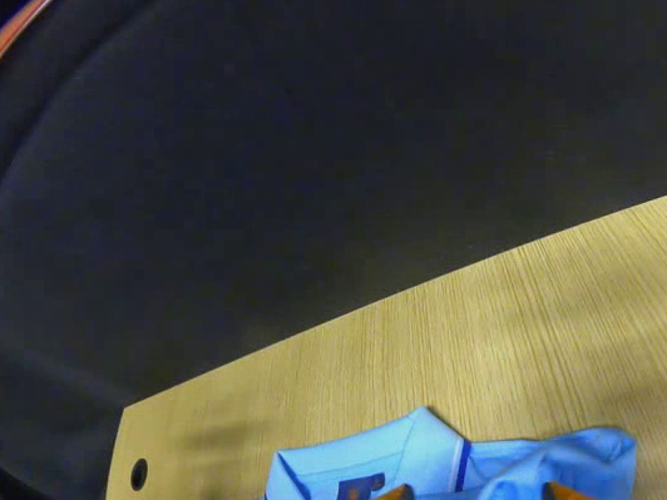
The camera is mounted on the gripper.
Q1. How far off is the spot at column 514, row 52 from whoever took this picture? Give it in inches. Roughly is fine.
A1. Depth: 7 inches.

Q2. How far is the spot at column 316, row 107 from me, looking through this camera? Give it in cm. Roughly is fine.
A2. Its depth is about 20 centimeters.

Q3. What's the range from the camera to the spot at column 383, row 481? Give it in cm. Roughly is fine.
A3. 21 centimeters from the camera.

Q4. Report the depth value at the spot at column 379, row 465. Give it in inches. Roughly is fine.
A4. Estimated at 9 inches.

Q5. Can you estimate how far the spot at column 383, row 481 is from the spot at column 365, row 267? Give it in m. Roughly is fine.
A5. It comes to 0.18 meters.

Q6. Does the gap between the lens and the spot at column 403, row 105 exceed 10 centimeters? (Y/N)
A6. Y

